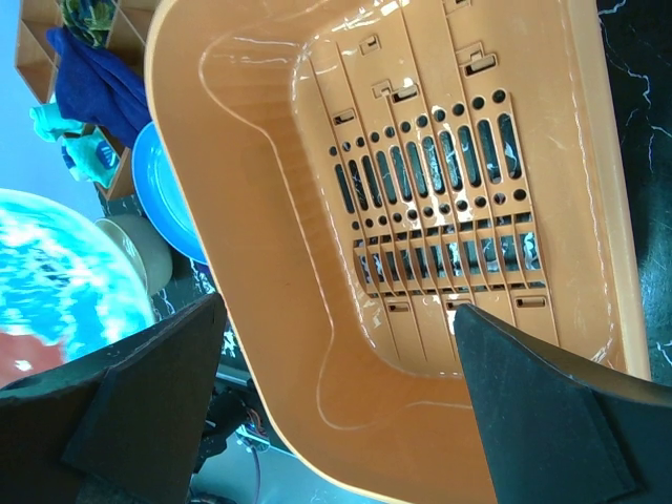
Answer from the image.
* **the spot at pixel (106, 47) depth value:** 48.6 centimeters
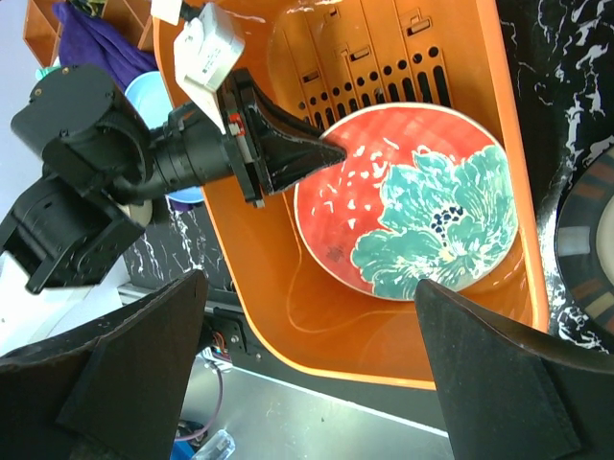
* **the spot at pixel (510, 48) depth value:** 33.6 centimeters
